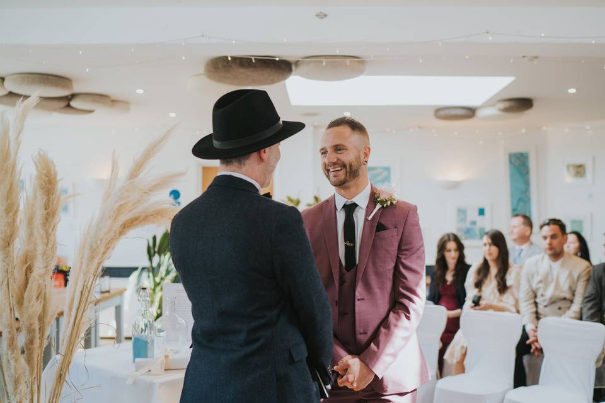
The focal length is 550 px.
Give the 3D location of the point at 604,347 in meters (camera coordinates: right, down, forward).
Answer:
(2.01, 0.97, 3.67)

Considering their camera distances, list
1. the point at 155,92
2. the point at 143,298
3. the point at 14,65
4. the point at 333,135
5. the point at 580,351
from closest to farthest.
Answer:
the point at 333,135, the point at 143,298, the point at 580,351, the point at 14,65, the point at 155,92

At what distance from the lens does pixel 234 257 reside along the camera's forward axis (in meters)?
1.35

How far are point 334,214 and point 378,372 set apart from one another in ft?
1.87

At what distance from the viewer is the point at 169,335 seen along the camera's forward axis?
95.9 inches

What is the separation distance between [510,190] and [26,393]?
8.64 metres

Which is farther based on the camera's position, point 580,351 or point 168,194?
point 168,194

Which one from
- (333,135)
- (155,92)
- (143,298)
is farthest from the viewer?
(155,92)

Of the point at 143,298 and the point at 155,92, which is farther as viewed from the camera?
the point at 155,92

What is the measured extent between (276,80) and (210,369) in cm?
424

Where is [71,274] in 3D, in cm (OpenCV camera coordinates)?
(-59, 19, 140)

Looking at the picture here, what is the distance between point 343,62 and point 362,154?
3.39 m

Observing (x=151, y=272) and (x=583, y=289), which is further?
(x=151, y=272)

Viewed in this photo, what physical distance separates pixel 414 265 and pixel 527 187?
775cm

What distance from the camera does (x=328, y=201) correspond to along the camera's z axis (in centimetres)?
207

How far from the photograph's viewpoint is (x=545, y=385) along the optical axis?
3475 mm

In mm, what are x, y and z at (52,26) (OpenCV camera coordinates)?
(-2022, -1415, 4445)

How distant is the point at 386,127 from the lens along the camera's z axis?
901 centimetres

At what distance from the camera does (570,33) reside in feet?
14.6

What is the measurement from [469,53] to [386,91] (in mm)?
2539

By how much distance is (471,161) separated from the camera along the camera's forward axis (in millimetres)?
9109

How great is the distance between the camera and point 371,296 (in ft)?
6.20

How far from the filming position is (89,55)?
4.65 metres
